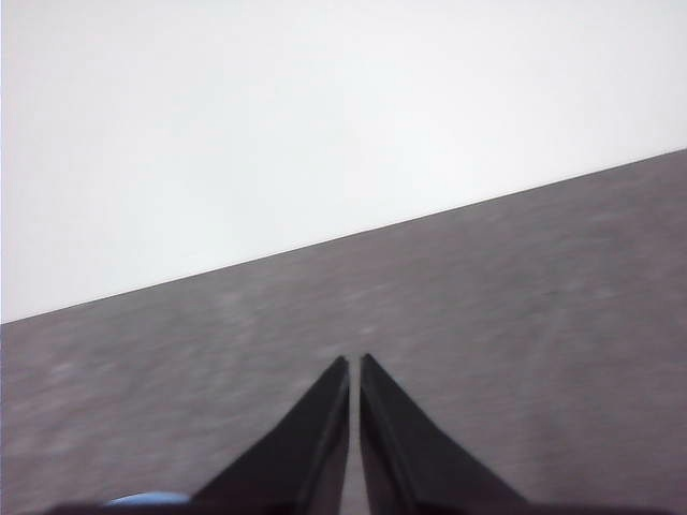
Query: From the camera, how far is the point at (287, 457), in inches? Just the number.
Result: 3.0
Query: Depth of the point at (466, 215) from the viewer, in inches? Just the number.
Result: 28.0
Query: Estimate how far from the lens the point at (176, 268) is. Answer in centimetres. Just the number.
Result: 78.9
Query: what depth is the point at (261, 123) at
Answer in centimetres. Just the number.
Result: 68.2
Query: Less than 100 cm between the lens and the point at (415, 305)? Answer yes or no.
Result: Yes
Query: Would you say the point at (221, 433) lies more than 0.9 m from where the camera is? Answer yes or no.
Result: No
